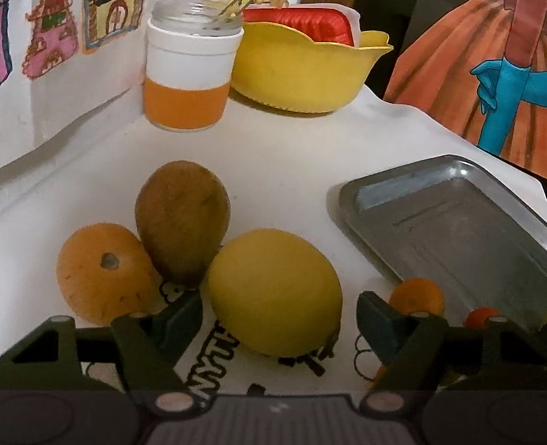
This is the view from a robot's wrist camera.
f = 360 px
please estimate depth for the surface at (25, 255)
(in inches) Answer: It's 6.7 inches away.
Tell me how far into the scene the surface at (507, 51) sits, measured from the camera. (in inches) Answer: About 22.2 inches.
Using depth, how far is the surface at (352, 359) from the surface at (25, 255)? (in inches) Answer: I'd say 7.5 inches.
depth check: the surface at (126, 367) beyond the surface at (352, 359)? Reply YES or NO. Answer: NO.
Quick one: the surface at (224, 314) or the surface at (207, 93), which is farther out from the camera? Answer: That's the surface at (207, 93).
